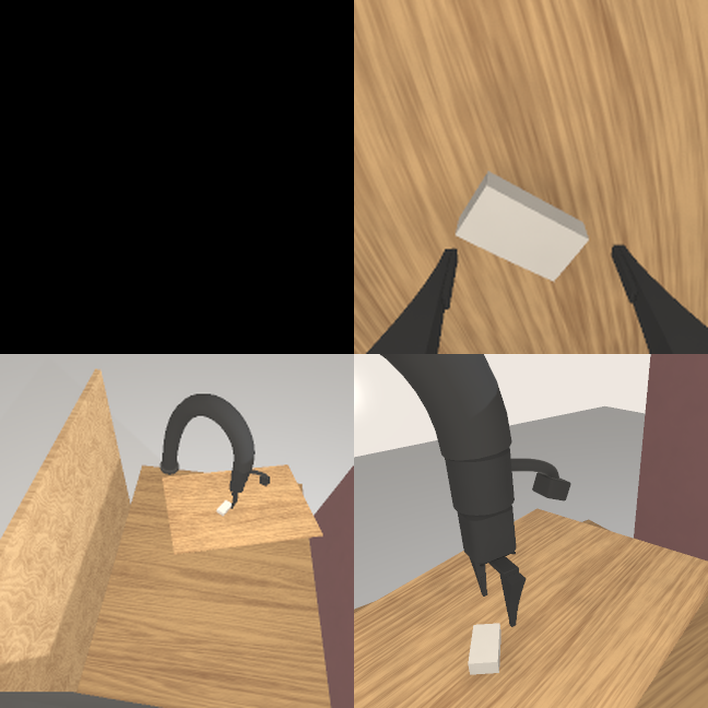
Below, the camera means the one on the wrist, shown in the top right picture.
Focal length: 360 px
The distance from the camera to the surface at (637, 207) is 214 millimetres.
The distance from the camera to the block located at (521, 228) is 193 millimetres.
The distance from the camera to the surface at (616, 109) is 188 millimetres.
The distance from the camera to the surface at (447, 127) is 187 millimetres.
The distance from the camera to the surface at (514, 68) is 176 millimetres.
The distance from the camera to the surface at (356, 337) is 251 millimetres.
